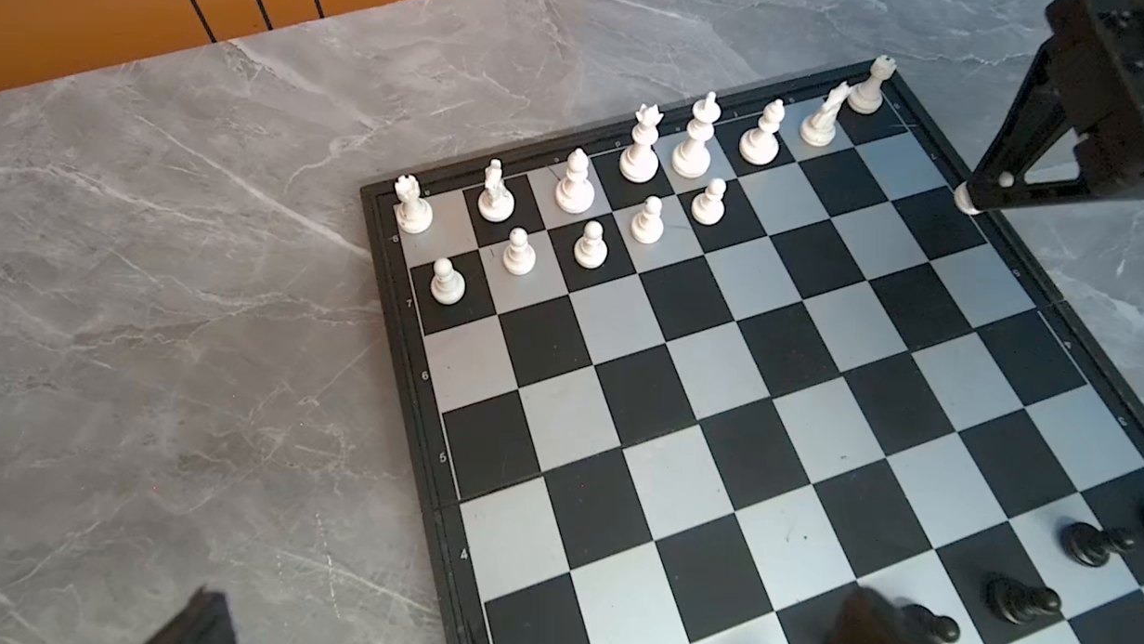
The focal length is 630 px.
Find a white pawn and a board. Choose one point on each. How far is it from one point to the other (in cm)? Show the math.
White pawn: pixel (760, 138), depth ~ 33.1 cm
Board: pixel (748, 422), depth ~ 27.4 cm
Offset across the image ~ 13.0 cm
Depth offset = 33.1 - 27.4 = 5.7 cm
Distance = sqrt(offset across the image**2 + depth offset**2) = sqrt(13.0**2 + 5.7**2) = 14.2 cm
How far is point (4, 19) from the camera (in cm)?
37.2
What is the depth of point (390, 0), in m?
0.443
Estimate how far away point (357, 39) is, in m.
0.407
